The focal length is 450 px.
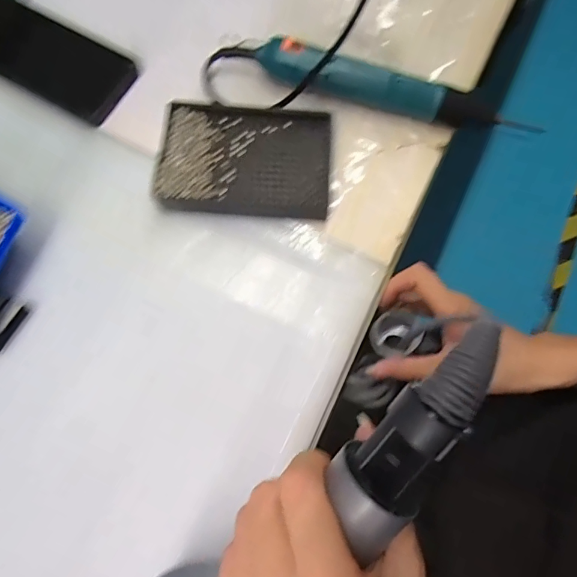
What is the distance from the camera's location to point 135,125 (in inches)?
22.21

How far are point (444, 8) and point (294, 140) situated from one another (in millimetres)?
232

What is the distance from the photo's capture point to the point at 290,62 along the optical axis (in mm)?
369

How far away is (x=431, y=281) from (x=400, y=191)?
0.085 metres

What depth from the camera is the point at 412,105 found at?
0.383 meters

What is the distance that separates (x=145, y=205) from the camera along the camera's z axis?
36.9 cm

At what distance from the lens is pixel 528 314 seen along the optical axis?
1183mm

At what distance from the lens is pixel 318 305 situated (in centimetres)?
35.2

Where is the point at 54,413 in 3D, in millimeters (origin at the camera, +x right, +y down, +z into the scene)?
(-185, 99, 354)

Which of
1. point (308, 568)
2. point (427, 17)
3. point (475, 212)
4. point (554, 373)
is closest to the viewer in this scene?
point (308, 568)

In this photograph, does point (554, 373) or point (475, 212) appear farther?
point (475, 212)

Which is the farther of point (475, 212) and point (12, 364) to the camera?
point (475, 212)

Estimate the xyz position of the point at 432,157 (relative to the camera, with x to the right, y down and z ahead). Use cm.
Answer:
(12.5, -11.4, 38.5)

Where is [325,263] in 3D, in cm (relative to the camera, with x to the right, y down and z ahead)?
(3.0, -2.0, 35.9)

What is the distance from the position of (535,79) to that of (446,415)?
82.6 centimetres

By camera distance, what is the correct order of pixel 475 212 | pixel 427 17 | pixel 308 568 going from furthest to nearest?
1. pixel 475 212
2. pixel 427 17
3. pixel 308 568

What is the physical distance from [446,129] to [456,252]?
0.753 meters

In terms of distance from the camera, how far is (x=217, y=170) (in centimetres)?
36.2

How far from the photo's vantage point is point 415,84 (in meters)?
0.374

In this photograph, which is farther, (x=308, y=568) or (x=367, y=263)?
(x=367, y=263)

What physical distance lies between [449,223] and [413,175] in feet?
2.290

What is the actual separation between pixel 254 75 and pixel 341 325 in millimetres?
231

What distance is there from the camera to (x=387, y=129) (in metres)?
0.388
